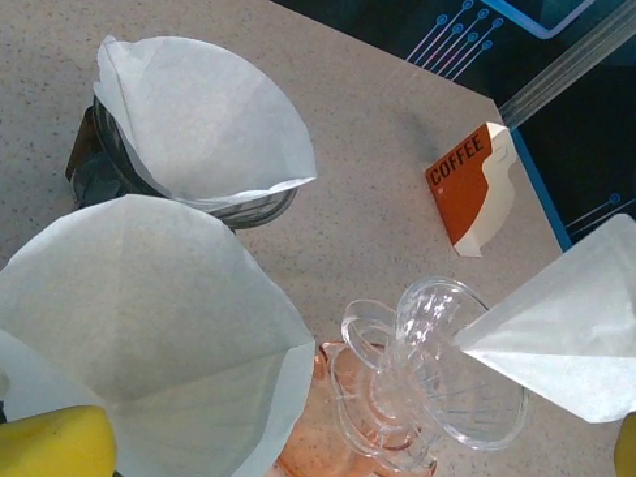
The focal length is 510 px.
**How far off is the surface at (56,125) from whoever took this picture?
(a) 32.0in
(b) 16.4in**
b

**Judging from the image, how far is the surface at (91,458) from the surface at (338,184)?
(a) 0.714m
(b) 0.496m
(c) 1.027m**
b

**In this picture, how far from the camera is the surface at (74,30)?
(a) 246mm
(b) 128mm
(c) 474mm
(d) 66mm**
c

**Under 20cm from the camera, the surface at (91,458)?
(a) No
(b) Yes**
b

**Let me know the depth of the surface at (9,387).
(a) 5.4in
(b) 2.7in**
a

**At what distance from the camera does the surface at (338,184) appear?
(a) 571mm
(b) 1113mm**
a

